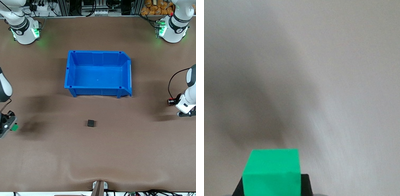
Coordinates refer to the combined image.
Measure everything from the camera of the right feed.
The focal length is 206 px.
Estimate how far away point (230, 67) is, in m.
0.22
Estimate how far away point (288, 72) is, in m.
0.22
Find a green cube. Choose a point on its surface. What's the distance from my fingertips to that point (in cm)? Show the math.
Where the fingertips would meet: pixel (275, 185), depth ≈ 16.4 cm
Green cube: pixel (272, 185), depth ≈ 12.7 cm
Ahead = object depth − fingertip depth = 12.7 − 16.4 = -3.7 cm
Right of the fingertips ≈ 0.0 cm
Down from the fingertips ≈ -1.3 cm
Distance = √(ahead² + right² + down²) = √((-3.7)² + 0.0² + (-1.3)²) = 3.9 cm
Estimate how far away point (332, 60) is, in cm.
21.6
